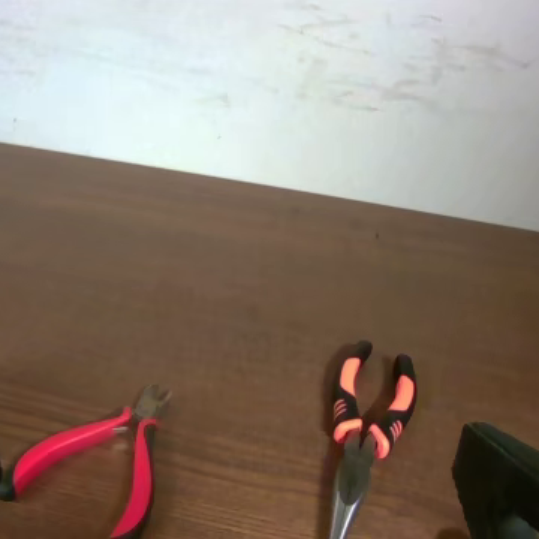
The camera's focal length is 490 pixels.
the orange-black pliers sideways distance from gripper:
Right by 8.2 cm.
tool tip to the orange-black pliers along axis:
18.1 cm.
